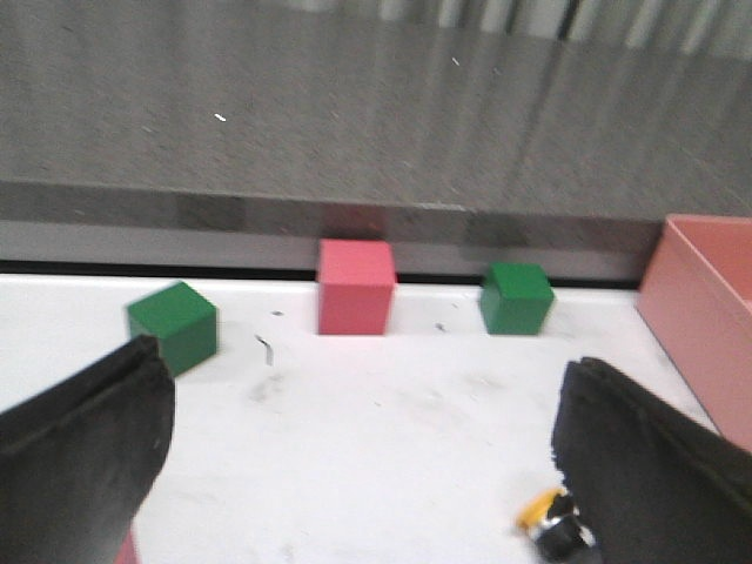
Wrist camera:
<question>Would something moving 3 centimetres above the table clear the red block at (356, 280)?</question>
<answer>no</answer>
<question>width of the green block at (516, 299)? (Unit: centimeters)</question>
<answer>7 centimetres</answer>
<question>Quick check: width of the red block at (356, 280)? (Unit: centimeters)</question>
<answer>6 centimetres</answer>
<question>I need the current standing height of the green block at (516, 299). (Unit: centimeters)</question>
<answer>5 centimetres</answer>
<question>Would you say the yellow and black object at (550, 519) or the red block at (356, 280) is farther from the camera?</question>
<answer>the red block</answer>
